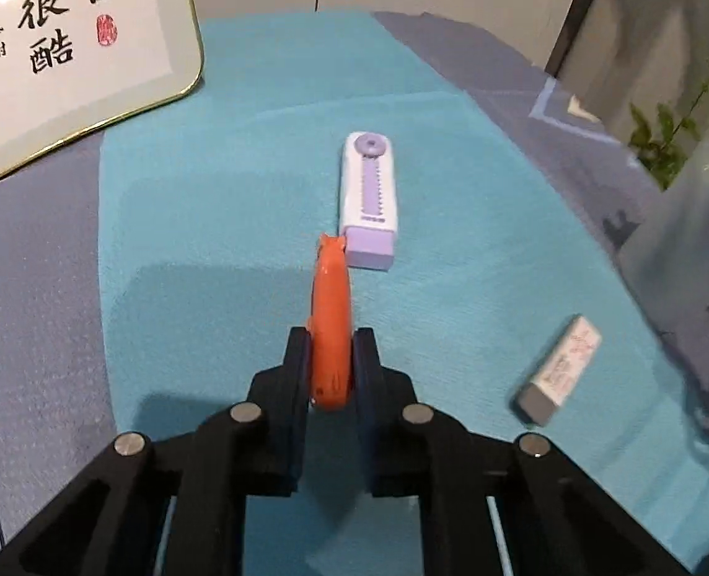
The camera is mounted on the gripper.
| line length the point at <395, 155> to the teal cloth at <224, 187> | 9.3cm |
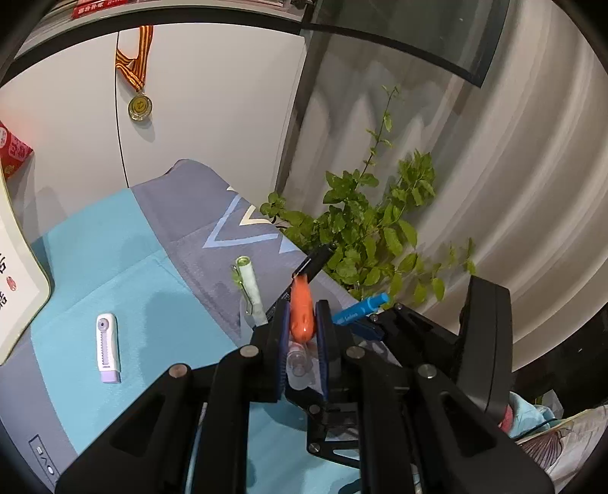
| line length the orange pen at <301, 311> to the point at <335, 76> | 76.3cm |
